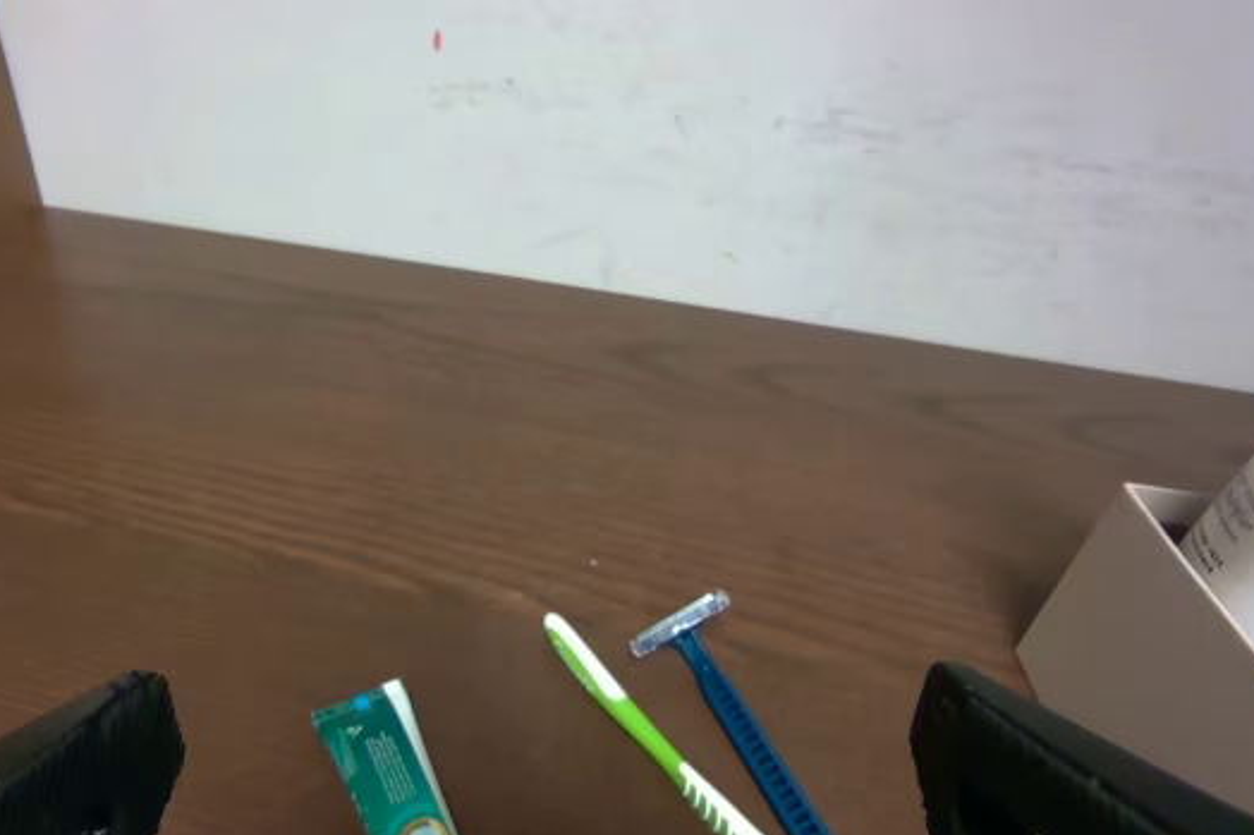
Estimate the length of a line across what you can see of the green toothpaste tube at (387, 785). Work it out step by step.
Physical size ≈ 2.6 cm
Opposite edges: (355, 799), (432, 768)
Size in the image = sqrt((432 - 355)^2 + (799 - 768)^2) = 83 px
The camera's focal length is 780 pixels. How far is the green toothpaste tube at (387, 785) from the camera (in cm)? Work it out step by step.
Distance = focal length * physical size / size in the image = 780 * 2.6 / 83 = 24.4 cm
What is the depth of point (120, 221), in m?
0.659
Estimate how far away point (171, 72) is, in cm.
58.6
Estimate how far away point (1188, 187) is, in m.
0.498
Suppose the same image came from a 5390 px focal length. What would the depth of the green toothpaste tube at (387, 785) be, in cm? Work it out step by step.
Distance = focal length * physical size / size in the image = 5390 * 2.6 / 83 = 168.8 cm
